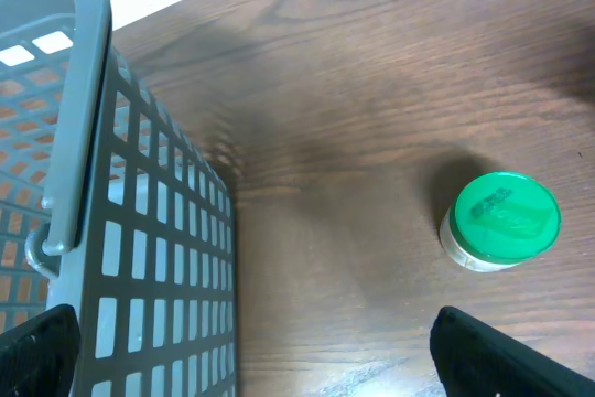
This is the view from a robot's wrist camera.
vertical distance from gripper axis to the basket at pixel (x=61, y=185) (gripper frame)? Roughly is fine. 2 centimetres up
How far to the left or right of where the gripper is pointing is the basket? Roughly is fine. 7 centimetres to the left
Give me the range from the camera to the green-lidded jar. Roughly is fine. 25 centimetres
What is the forward (approach-axis) distance from the jaw tips to the basket? Roughly is fine. 5 centimetres
How far apart sideways are the gripper tips and the green-lidded jar, and in what direction? Roughly is fine. 17 centimetres to the right
